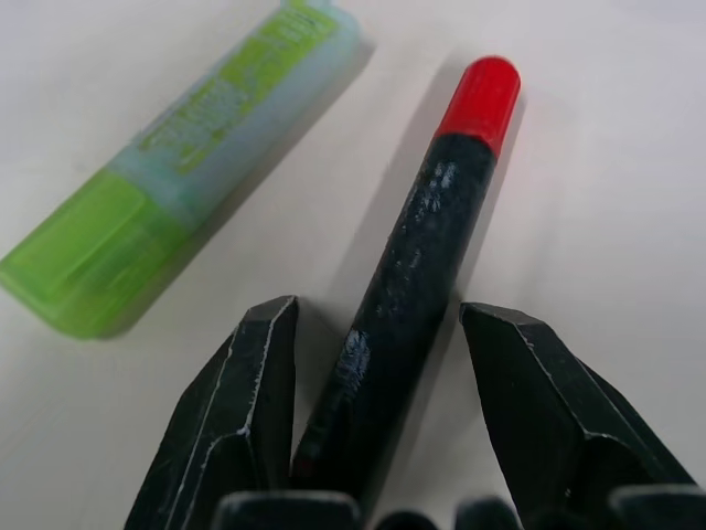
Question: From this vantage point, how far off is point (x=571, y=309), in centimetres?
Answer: 11.3

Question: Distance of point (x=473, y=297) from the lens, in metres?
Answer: 0.113

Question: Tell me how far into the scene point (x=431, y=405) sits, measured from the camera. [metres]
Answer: 0.102

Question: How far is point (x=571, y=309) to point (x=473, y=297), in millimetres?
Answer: 26

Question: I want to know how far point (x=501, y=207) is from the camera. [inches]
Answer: 4.9

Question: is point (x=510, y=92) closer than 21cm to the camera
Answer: Yes

